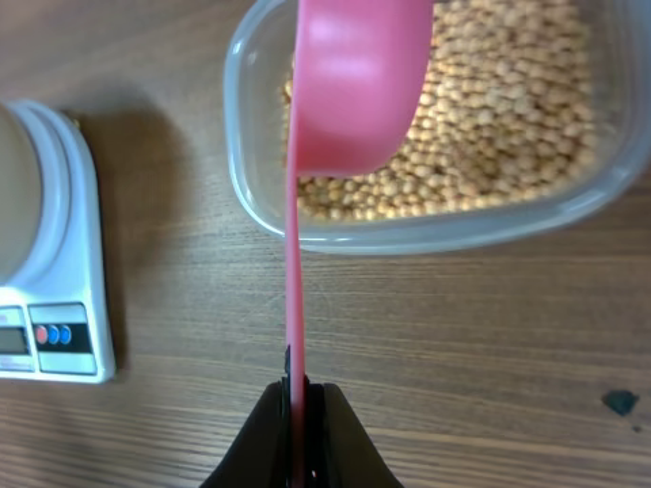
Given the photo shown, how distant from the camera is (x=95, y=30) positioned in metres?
0.330

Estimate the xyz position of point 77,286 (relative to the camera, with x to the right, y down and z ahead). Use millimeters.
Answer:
(-178, 31, 307)

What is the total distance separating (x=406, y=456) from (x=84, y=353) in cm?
23.4

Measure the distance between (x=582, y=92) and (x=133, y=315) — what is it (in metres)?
0.301

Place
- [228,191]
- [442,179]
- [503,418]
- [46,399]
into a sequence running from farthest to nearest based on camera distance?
[46,399] → [228,191] → [503,418] → [442,179]

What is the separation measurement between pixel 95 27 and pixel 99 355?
0.821 feet

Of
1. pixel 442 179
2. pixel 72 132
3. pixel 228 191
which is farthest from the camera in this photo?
pixel 72 132

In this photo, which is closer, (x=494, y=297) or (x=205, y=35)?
(x=494, y=297)

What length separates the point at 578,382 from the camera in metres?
0.209

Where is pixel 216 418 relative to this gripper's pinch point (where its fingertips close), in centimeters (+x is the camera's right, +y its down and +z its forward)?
(-6.8, 8.1, 19.3)

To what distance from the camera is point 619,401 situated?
202 millimetres

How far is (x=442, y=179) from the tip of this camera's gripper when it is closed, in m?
0.134

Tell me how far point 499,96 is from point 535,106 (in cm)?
1.5

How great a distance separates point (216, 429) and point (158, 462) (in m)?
0.061

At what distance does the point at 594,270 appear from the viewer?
0.676ft

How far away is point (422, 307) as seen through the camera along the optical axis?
23.6 centimetres

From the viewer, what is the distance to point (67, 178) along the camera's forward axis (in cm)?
30.2

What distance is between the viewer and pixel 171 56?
0.301 meters

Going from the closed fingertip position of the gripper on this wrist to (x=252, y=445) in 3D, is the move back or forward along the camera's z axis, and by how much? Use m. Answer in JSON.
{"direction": "back", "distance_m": 0.030}

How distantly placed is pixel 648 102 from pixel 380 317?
152 mm

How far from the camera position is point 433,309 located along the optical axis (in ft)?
0.767

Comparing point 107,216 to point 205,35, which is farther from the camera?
point 107,216

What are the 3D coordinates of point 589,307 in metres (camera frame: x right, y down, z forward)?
(0.121, 0.029, 0.207)

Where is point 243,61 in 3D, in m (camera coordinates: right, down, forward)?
(-0.037, -0.082, 0.196)

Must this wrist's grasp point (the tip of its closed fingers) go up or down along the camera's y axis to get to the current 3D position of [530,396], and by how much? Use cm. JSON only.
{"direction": "down", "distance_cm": 3.9}

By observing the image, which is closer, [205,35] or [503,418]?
[503,418]

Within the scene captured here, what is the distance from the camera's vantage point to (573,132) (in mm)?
178
